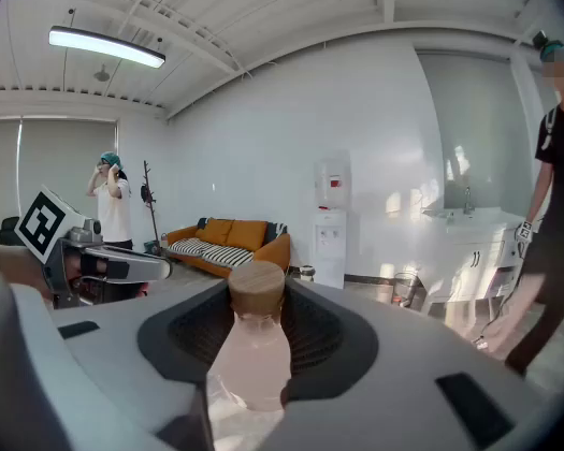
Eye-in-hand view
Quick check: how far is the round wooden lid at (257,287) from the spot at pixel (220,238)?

2.18 m

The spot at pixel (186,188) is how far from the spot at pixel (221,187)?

0.99 m

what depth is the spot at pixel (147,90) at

1.53 m

